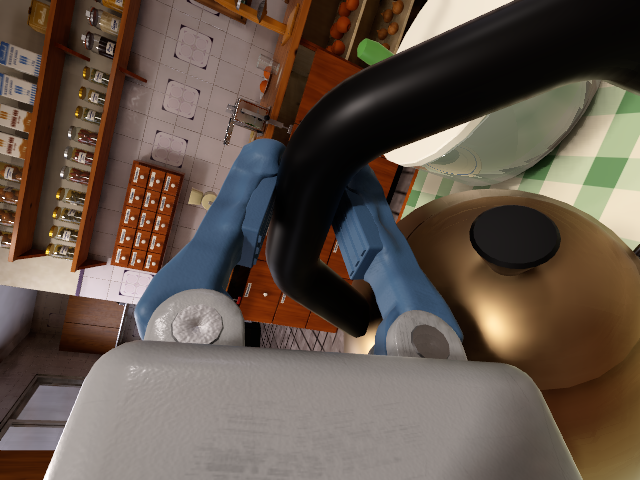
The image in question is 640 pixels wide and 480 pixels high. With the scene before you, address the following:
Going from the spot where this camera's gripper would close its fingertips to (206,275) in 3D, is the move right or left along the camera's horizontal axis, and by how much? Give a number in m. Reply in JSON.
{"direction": "left", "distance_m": 0.020}

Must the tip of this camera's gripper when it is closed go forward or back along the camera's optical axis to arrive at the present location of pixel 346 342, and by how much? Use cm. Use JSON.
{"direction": "forward", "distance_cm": 8.2}

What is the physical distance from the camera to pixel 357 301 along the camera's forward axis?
0.518ft

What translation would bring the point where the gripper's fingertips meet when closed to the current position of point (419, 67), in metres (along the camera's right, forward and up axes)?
(0.027, -0.049, 0.014)

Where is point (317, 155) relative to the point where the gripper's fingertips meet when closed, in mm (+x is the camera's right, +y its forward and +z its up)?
(5, -37, -3)

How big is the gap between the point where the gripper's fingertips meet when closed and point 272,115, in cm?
158.5

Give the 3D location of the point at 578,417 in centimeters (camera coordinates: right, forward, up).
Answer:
(9.2, 11.9, -6.3)

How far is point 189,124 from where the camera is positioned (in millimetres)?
2018

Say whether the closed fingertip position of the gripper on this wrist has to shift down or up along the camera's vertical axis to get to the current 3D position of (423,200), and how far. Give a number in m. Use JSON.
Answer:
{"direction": "up", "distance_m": 0.045}

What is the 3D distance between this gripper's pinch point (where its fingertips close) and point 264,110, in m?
1.593

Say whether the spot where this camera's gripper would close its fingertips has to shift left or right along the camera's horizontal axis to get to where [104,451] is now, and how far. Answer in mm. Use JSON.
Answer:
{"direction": "left", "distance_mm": 18}

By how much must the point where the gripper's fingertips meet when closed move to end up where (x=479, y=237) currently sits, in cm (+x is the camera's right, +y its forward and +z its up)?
(6.6, 0.7, -2.3)

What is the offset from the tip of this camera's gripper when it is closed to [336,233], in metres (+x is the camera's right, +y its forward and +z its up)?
(0.011, -0.009, -0.021)

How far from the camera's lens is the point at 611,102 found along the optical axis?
337 millimetres

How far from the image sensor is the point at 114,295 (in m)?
2.148

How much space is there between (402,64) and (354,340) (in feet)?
0.468

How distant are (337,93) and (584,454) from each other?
0.508 feet

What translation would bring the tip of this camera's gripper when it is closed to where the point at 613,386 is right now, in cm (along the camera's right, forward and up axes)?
(11.0, -0.2, -7.6)

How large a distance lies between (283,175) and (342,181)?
17 mm

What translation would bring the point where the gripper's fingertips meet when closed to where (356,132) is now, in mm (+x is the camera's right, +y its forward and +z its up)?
(14, -43, 1)
